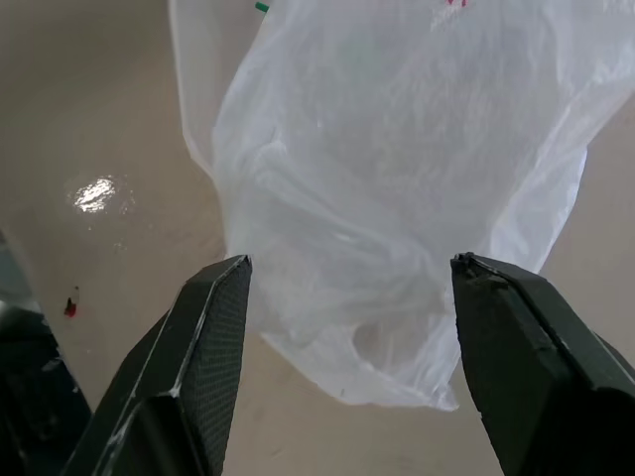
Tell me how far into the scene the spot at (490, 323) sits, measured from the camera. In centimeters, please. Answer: Depth: 7.8 centimeters.
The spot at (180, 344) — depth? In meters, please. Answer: The spot at (180, 344) sits about 0.064 meters away.
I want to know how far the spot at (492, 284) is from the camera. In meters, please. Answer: Estimated at 0.079 meters.
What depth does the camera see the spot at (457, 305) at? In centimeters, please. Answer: About 9.9 centimeters.
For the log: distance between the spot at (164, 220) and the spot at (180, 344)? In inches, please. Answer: About 6.0 inches apart.
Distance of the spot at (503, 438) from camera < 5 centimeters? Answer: no
